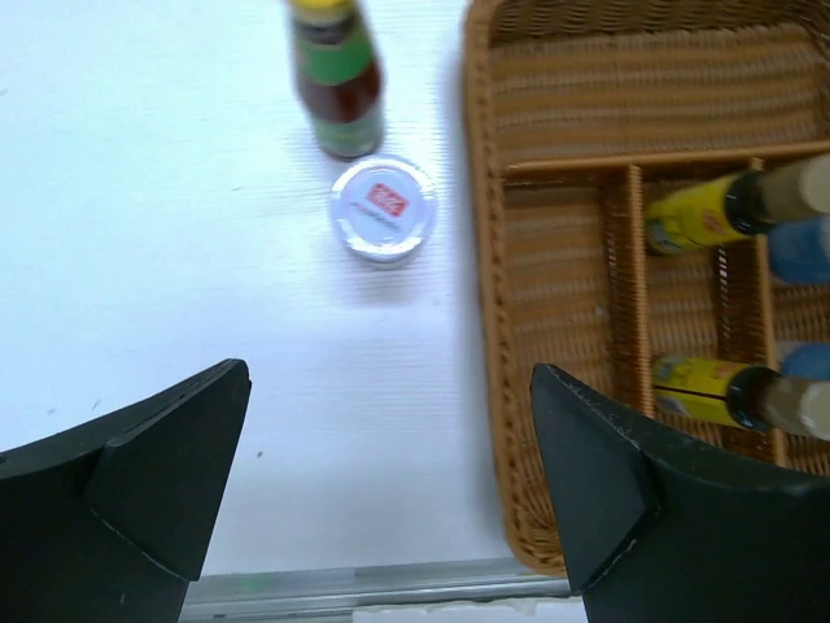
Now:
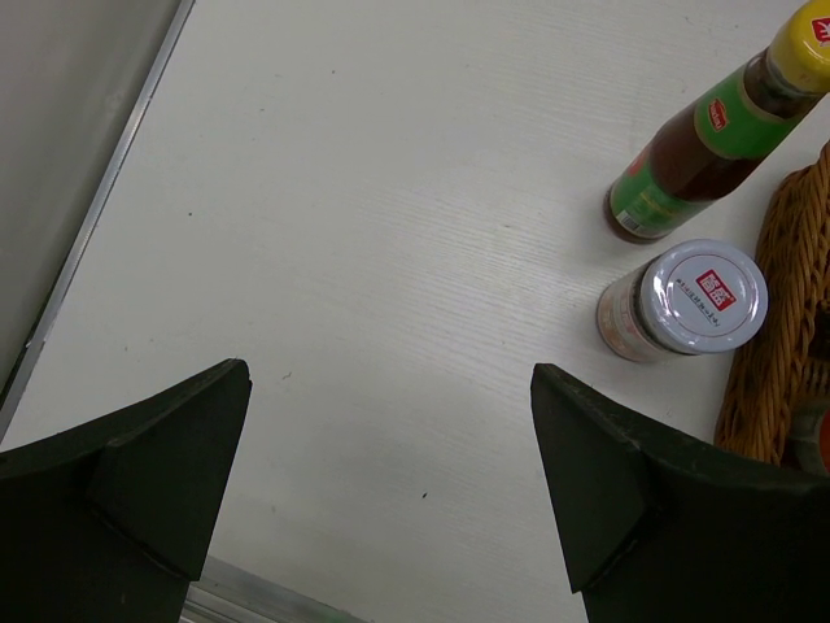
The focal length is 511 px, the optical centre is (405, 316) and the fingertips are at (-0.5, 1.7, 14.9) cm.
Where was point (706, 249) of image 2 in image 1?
[365, 167]
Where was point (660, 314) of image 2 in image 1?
[350, 241]
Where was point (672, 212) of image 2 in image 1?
[355, 132]
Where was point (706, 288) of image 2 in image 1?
[378, 202]
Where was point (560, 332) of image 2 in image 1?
[321, 268]
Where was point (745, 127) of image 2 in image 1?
[321, 61]
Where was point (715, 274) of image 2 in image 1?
[382, 186]
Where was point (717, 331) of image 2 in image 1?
[403, 235]
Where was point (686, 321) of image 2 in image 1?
[373, 237]
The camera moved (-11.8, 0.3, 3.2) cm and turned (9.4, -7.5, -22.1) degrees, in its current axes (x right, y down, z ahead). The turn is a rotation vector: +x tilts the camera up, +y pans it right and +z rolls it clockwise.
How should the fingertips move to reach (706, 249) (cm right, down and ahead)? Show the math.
Match in image 1: (365, 167)
Lens distortion: small
Without the rotation = (365, 167) rotated by (-9.4, 7.5, 22.1) degrees = (472, 261)
Shift in x = 472 − 706 = -234 px
Pixels from centre = 472 − 405 = 67 px
Depth = (focal length × move right − pixels from centre × move ahead) ÷ shift = (511 × (-11.8) − 67 × 3.2) ÷ (-234) = (-6029.8 − 214.4) ÷ (-234) = -6244.2 ÷ (-234) = 26.7 cm
Right of the camera ≈ 15.9 cm
Down from the camera ≈ -3.5 cm
Offset = (right, down, depth) − fingertips = (15.9, -3.5, 26.7) − (-0.5, 1.7, 14.9) = (16.4, -5.2, 11.8) cm
Between the fingers? no
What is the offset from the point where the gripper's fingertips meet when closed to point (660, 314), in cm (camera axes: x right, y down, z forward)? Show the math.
Match in image 1: (350, 241)
Lens distortion: small
Without the rotation = (350, 241) rotated by (-9.4, 7.5, 22.1) degrees = (432, 321)
Shift in x = 432 − 660 = -228 px
Pixels from centre = 432 − 405 = 27 px
Depth = (focal length × move right − pixels from centre × move ahead) ÷ shift = (511 × (-11.8) − 27 × 3.2) ÷ (-228) = (-6029.8 − 86.4) ÷ (-228) = -6116.2 ÷ (-228) = 26.8 cm
Right of the camera = (x − centre x) × depth ÷ focal length = (660 − 405) × 26.8 ÷ 511 = 13.4 cm
Down from the camera = (y − centre y) × depth ÷ focal length = (314 − 316) × 26.8 ÷ 511 = -0.1 cm
Offset = (right, down, depth) − fingertips = (13.4, -0.1, 26.8) − (-0.5, 1.7, 14.9) = (13.9, -1.8, 11.9) cm
Between the fingers? no
